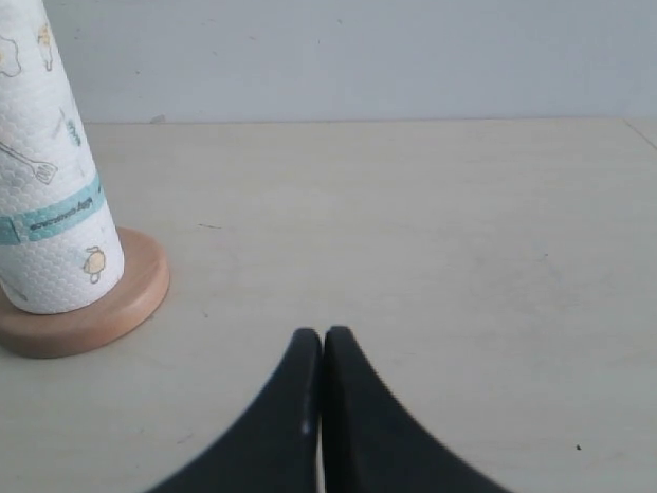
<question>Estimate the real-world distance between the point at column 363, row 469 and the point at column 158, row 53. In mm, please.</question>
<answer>648 mm</answer>
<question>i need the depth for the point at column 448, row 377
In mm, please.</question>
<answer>341 mm</answer>
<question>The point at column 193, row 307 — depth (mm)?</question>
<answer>397 mm</answer>
